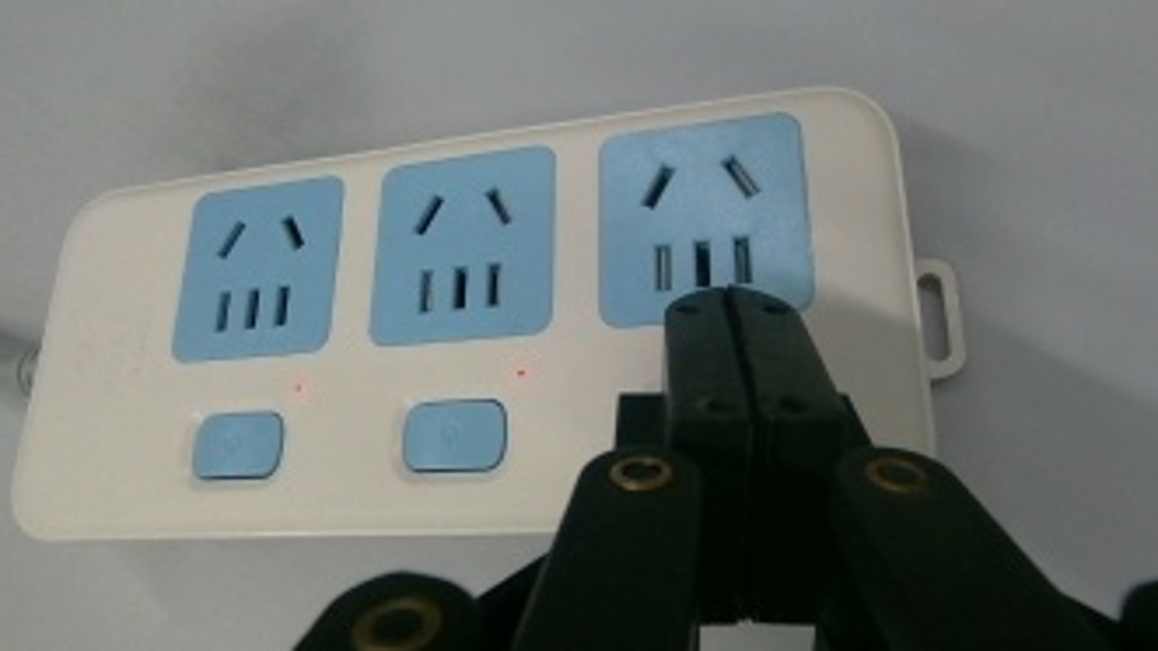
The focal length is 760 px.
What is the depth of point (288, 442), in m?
0.13
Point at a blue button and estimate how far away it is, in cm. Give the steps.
Pixel: (456, 439)
Edges: (454, 400), (454, 470)
Apparent span = 470 - 400 = 70 px
Actual span: about 1.1 cm
Distance = focal length * actual span / apparent span = 760 * 1.1 / 70 = 11.9 cm
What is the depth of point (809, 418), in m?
0.07
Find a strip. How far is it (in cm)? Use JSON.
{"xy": [467, 309], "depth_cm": 12.8}
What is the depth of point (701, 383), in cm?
7.9
